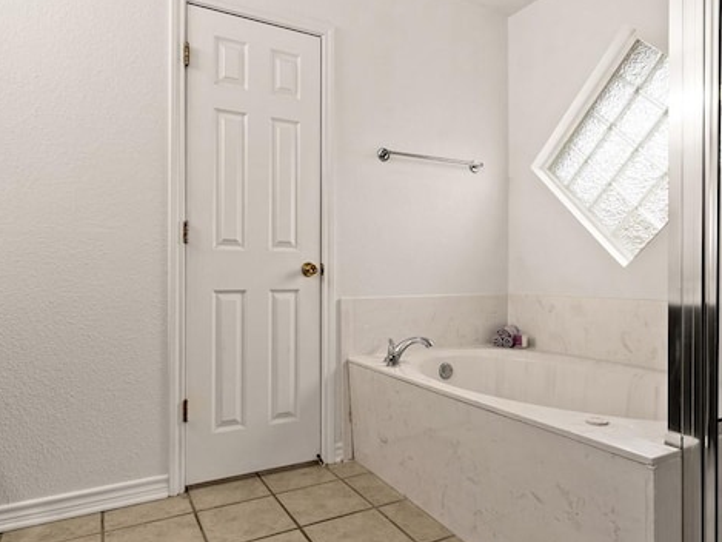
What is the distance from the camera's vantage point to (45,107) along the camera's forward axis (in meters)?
1.84

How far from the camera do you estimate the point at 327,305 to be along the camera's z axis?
235 centimetres

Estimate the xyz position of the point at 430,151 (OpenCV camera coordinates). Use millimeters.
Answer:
(362, -619, 2647)

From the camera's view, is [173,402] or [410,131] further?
[410,131]

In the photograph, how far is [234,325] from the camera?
2179 millimetres

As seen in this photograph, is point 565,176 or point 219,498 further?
point 565,176

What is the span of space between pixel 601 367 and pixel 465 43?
5.92ft

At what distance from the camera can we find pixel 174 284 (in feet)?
6.67

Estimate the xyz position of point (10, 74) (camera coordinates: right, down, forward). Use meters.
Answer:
(-1.21, -0.68, 1.79)

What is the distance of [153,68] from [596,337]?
223 cm

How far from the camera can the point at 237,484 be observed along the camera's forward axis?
2.14 metres

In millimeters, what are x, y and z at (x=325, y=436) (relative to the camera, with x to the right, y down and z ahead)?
(-160, 758, 2346)

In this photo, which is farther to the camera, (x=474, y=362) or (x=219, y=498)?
(x=474, y=362)

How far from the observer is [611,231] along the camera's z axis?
93.6 inches

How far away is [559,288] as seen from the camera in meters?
2.58

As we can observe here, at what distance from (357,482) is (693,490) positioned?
4.25ft

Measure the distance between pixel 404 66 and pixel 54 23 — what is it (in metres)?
1.50

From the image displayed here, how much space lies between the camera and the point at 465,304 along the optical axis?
274cm

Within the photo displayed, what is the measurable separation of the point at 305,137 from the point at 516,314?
1488 millimetres

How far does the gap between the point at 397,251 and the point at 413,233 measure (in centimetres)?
13

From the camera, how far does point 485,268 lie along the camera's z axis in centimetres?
282
